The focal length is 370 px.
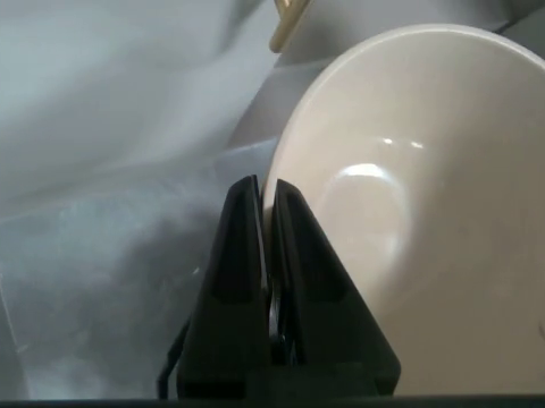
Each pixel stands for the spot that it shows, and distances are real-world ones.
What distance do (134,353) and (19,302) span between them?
0.24m

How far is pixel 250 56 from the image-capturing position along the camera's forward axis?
0.993 feet

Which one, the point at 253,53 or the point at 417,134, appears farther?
the point at 253,53

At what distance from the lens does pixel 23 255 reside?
0.66m

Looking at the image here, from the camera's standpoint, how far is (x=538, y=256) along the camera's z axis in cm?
14.0

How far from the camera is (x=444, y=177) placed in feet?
0.52

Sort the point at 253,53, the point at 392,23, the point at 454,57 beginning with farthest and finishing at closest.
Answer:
the point at 392,23 → the point at 253,53 → the point at 454,57

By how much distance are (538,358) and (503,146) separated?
74mm

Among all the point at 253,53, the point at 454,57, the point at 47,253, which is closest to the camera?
the point at 454,57

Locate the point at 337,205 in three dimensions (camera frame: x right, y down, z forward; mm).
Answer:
(26, 1, 155)

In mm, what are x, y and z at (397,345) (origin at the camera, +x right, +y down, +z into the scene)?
(47, 54, 144)

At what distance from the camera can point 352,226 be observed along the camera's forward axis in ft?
0.51

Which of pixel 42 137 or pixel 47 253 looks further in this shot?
pixel 47 253

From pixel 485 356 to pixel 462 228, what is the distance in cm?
4.8

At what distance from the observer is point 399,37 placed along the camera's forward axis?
118 mm

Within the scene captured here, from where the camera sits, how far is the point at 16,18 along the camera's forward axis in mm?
161

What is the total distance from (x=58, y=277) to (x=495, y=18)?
80.7cm

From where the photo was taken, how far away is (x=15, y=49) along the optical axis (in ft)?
0.59

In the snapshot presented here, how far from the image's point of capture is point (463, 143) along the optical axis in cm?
15.2

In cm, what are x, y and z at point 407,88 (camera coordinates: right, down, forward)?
(4.8, -4.1, 13.9)

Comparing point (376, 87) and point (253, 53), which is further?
point (253, 53)

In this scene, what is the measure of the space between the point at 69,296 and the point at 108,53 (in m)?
0.62

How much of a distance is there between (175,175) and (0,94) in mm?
541
